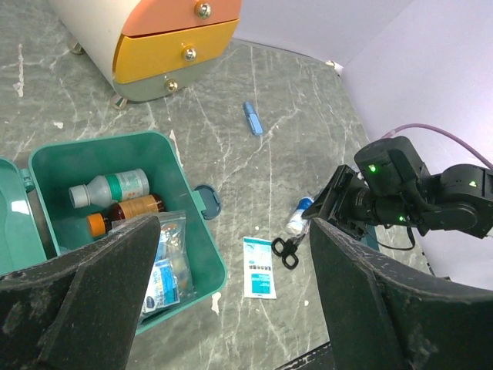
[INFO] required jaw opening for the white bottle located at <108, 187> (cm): 4.0
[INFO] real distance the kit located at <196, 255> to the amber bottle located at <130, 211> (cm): 10.8
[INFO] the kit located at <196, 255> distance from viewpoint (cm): 40.2
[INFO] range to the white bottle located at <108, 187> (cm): 40.7
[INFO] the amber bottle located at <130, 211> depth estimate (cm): 40.7
